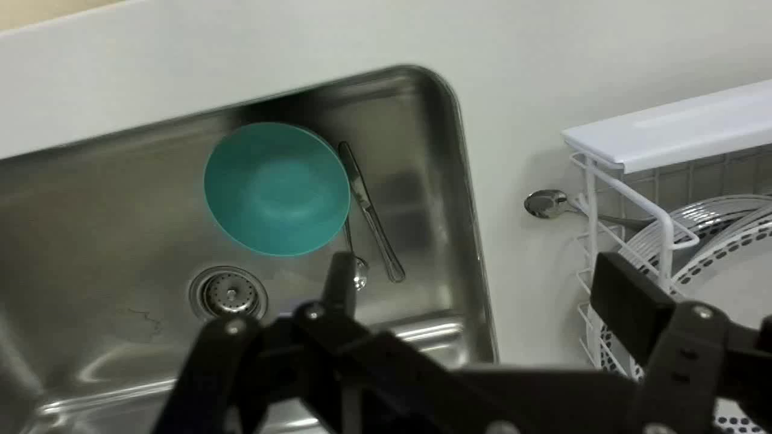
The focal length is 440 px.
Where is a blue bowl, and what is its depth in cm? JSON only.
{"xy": [277, 190], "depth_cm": 59.2}
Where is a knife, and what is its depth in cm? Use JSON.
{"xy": [373, 214], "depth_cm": 61.0}
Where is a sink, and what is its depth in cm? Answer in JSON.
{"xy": [108, 242], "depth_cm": 61.8}
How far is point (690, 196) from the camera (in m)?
0.451
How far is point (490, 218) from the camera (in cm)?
46.0
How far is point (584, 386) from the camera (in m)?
0.091
